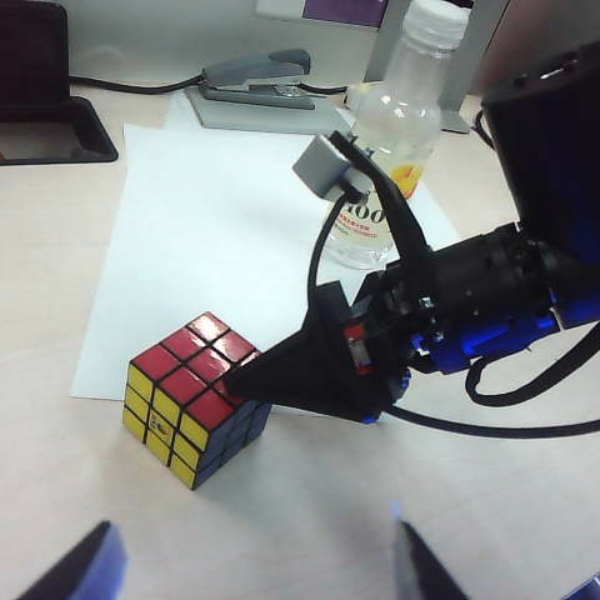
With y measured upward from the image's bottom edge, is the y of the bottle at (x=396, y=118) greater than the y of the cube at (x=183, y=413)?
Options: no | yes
yes
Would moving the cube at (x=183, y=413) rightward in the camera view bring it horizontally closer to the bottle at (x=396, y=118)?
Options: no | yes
yes
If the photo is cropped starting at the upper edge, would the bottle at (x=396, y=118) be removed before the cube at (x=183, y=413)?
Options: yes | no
yes
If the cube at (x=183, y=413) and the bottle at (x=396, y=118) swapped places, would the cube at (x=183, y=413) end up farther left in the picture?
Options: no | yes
no
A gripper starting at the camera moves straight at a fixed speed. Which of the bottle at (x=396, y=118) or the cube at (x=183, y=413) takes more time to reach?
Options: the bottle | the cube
the bottle
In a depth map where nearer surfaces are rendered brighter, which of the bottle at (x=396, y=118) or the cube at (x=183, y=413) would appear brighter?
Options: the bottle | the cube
the cube
